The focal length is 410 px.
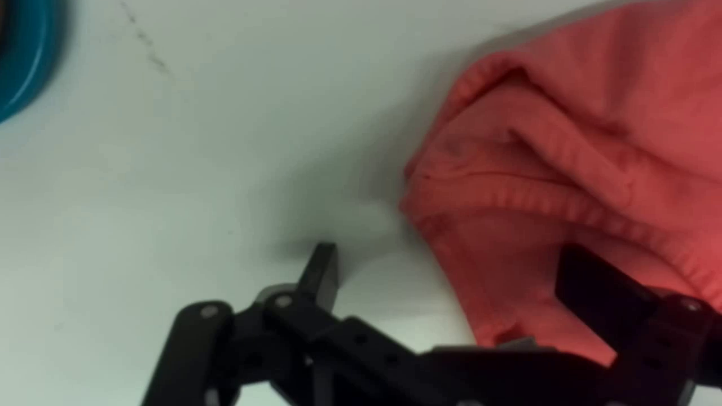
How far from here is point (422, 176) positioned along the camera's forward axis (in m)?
0.135

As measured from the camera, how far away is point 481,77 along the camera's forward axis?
0.125 m

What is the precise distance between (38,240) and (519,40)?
19.2 cm

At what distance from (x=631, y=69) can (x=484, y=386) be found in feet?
0.310

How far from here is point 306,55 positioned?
5.52 inches

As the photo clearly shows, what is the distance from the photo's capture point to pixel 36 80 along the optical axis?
0.135 meters

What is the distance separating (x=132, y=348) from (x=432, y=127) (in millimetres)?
152

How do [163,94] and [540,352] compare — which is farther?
[163,94]

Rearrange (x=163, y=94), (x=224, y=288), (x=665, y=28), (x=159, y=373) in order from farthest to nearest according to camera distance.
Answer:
(x=224, y=288)
(x=163, y=94)
(x=665, y=28)
(x=159, y=373)

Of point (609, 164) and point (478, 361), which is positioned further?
point (609, 164)

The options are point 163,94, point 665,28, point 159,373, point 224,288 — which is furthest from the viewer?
point 224,288

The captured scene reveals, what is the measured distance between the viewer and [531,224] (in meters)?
0.143

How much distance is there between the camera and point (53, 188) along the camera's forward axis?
15.5cm

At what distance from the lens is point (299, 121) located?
0.146 meters

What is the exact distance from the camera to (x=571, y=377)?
88mm

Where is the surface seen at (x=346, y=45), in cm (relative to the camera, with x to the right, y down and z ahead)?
(-0.6, -5.3, 13.9)

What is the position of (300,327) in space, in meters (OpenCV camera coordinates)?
(-0.015, 0.031, 0.103)

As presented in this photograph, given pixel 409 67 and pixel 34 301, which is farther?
pixel 34 301

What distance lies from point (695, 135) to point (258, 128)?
0.136m

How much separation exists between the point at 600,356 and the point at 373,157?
113 millimetres

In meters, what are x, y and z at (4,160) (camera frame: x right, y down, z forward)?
(-0.132, -0.016, 0.152)

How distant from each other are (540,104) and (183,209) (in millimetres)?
128

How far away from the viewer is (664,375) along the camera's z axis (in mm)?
80
